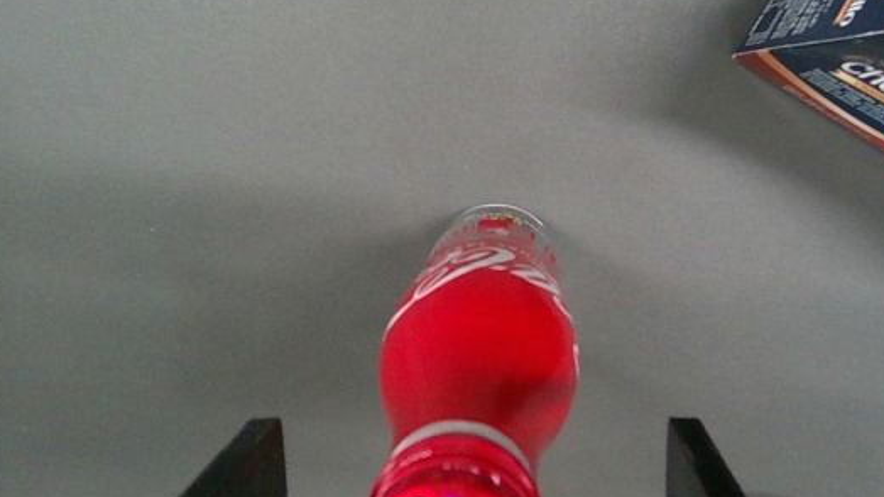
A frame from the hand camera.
[request] Which side of the fingers is the bottle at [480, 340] on, and how far over? In cm, please.
[reply] 0.3 cm right
[request] Which one, up or down in the camera frame, makes the tool point straight at the bottle?
A. up
B. down
[reply] A.
